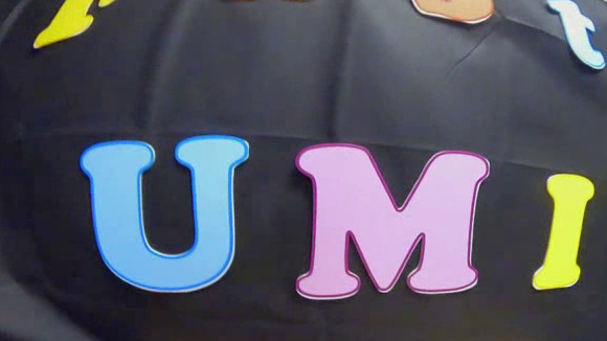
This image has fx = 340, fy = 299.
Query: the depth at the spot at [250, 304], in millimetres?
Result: 573 mm.
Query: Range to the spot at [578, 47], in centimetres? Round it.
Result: 58 cm.
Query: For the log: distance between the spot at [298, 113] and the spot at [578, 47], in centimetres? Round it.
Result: 71 cm.
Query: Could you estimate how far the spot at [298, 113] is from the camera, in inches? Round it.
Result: 22 in.
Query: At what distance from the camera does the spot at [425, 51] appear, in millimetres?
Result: 574 mm.
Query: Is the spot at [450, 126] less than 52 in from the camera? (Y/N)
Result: Y.
